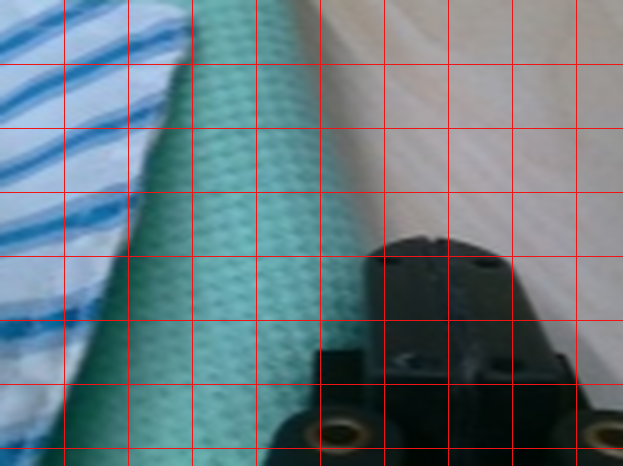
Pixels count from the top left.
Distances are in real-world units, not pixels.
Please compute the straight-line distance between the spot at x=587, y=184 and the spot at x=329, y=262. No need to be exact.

Around 52 mm

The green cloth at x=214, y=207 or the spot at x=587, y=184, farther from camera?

The spot at x=587, y=184

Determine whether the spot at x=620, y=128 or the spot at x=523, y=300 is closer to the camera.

The spot at x=523, y=300

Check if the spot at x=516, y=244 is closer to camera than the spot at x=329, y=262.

No

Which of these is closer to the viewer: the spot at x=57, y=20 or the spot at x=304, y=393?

The spot at x=304, y=393

